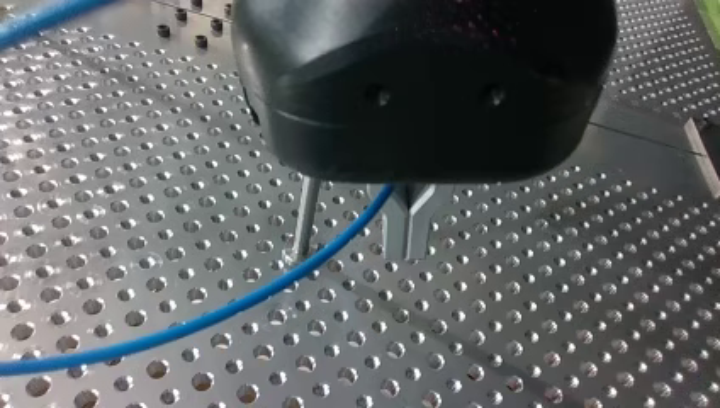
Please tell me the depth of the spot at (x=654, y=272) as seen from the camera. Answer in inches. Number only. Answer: 12.7
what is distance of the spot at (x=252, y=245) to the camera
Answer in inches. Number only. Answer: 10.9
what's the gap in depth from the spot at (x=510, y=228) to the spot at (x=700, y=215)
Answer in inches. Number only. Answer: 2.0
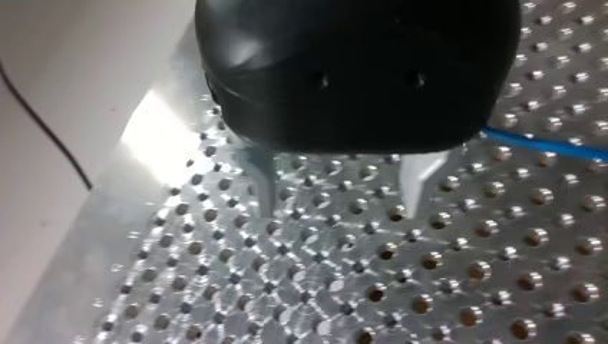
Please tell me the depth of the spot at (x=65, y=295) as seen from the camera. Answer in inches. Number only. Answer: 9.6
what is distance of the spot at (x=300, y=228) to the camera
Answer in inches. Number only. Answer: 8.8
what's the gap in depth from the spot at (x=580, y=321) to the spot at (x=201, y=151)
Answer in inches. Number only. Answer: 3.8
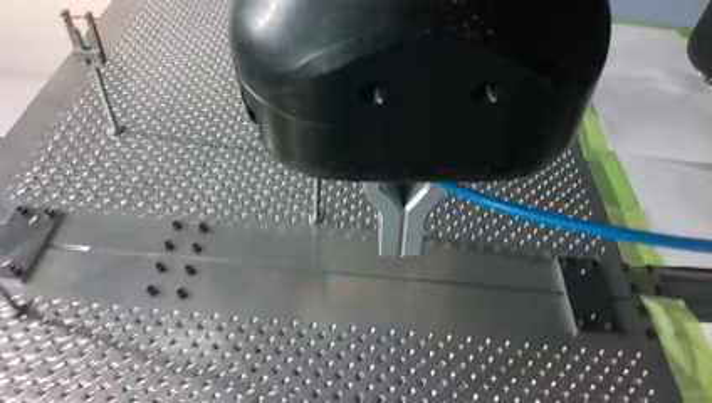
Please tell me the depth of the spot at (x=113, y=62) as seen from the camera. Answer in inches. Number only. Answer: 31.2
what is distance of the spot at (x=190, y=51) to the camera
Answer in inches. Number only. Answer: 32.8
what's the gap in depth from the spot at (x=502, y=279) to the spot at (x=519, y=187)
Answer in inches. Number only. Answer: 4.1
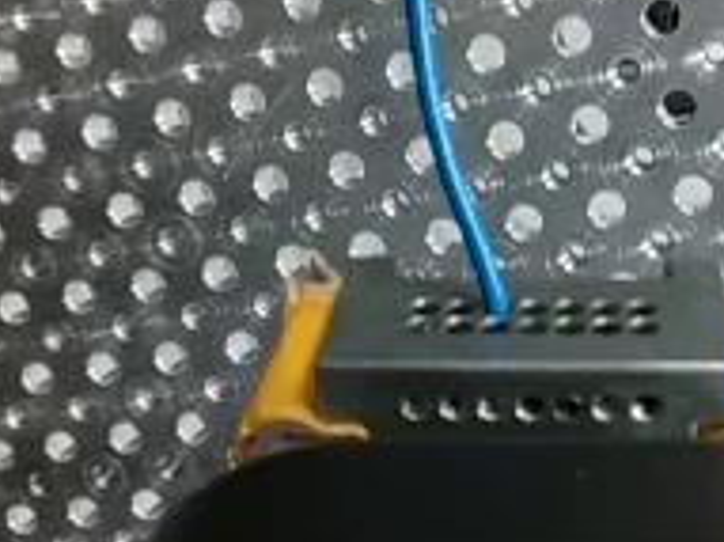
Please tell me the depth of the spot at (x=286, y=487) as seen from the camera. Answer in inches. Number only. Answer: 3.4
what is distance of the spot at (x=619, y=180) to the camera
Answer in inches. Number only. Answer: 10.0
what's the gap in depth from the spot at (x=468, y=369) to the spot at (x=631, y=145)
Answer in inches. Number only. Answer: 5.4
